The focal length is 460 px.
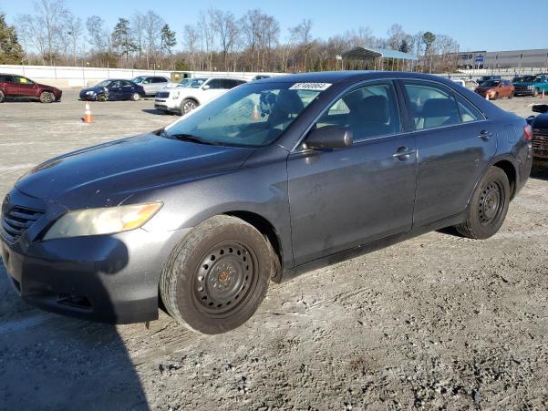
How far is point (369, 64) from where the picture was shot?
42844 millimetres

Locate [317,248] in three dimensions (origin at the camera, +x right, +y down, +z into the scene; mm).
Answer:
(313, 307, 3272)

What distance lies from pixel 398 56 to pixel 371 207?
37.7 metres

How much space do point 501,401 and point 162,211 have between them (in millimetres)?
2040

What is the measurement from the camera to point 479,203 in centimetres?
450

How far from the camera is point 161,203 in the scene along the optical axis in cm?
257

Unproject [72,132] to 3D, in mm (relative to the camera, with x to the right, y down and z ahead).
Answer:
(-5719, -2070, 12877)

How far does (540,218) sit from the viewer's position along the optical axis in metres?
5.57

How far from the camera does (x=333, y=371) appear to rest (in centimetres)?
258

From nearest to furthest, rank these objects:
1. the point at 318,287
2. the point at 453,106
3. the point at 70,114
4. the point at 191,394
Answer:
1. the point at 191,394
2. the point at 318,287
3. the point at 453,106
4. the point at 70,114

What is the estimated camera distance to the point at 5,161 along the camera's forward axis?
8.43m

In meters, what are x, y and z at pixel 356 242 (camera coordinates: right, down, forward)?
(0.64, 0.29, 3.51)

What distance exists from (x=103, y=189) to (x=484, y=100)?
3914mm

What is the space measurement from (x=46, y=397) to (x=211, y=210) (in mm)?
1303

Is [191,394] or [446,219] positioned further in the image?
[446,219]

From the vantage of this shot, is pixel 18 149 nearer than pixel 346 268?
No

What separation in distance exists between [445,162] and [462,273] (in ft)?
3.17

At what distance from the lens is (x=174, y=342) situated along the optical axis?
2871mm

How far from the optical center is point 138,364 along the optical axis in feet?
8.60

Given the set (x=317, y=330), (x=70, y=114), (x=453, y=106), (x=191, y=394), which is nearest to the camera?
(x=191, y=394)

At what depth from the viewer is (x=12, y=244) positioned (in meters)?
2.68

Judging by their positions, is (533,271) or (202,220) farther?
(533,271)

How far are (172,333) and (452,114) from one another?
3.15m
